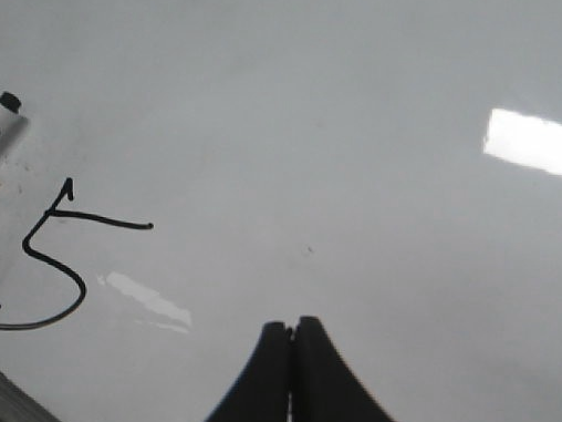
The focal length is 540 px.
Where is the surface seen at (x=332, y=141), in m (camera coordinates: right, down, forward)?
(0.028, -0.037, 0.289)

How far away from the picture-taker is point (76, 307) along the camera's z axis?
31.2 centimetres

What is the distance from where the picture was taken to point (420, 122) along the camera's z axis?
275mm

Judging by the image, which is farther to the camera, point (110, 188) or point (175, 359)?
point (110, 188)

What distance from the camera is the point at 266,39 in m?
0.324

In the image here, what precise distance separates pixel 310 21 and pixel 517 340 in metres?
0.205

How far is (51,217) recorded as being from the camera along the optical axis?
339mm

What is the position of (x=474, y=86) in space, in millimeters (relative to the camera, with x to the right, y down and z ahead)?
(97, -62, 271)

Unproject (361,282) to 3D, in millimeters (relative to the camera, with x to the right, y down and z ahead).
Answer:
(39, 35, 261)

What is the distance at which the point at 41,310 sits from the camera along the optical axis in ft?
1.048

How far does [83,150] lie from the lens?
0.347 m

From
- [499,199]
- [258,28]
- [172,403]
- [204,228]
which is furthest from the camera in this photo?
[258,28]

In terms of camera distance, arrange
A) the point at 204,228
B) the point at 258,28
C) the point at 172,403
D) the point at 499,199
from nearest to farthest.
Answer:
the point at 499,199, the point at 172,403, the point at 204,228, the point at 258,28

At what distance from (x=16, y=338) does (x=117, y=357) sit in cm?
7.1

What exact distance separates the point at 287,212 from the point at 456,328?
0.102 metres

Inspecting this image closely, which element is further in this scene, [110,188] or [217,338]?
[110,188]

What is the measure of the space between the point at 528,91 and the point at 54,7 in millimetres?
324

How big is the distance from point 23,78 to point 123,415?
0.243m

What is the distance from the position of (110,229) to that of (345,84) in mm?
159

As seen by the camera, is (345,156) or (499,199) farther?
(345,156)

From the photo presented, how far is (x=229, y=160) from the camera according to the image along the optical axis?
1.010 feet

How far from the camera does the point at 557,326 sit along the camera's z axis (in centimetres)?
22.7

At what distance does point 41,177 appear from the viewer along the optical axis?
35.1cm
